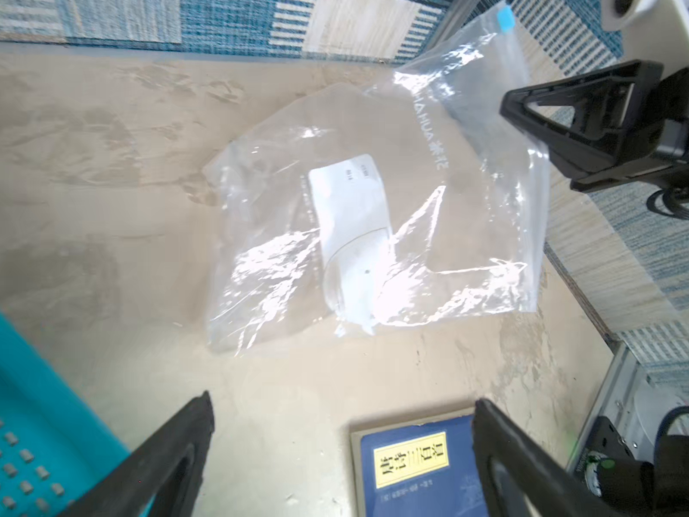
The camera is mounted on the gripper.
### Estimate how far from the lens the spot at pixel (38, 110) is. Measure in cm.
around 28.7 cm

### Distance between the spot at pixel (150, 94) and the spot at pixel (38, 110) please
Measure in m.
around 0.107 m

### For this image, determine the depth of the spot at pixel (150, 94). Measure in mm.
around 350 mm

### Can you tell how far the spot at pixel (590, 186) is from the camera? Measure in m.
around 0.233 m

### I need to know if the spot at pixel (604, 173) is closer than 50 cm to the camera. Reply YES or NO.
YES

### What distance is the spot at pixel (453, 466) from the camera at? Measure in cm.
around 31.6 cm

